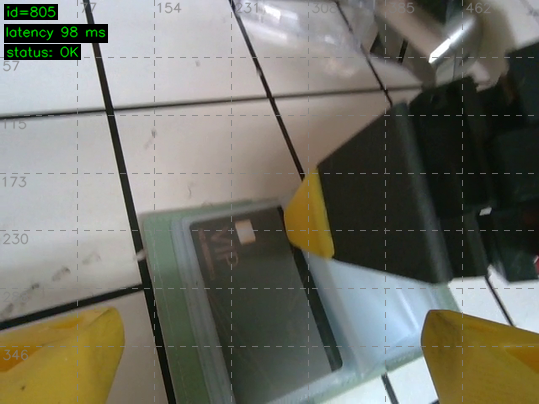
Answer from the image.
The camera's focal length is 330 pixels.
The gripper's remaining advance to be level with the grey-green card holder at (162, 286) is 5.1 centimeters.
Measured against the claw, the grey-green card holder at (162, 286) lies left.
